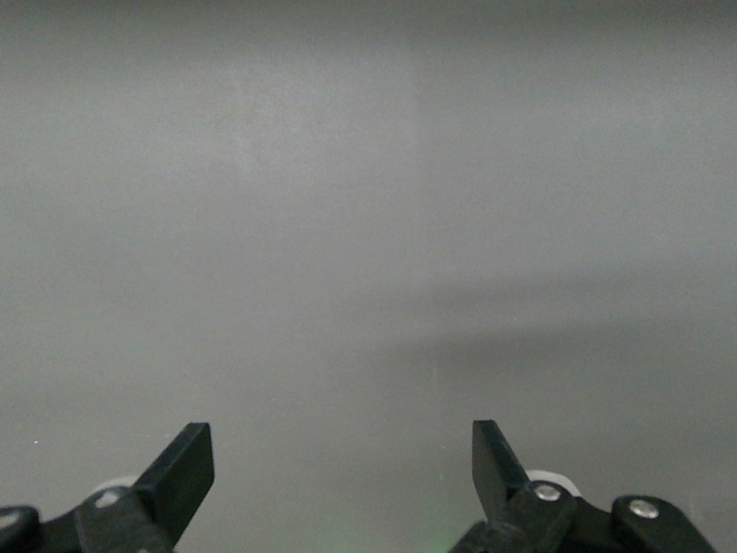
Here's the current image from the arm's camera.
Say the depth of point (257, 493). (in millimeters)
635 mm
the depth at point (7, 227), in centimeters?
56.4 cm
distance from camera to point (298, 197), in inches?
21.8 in
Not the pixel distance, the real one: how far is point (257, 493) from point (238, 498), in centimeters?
2.8 cm
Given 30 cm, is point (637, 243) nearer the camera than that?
nope
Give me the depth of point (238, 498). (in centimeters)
63.6 cm
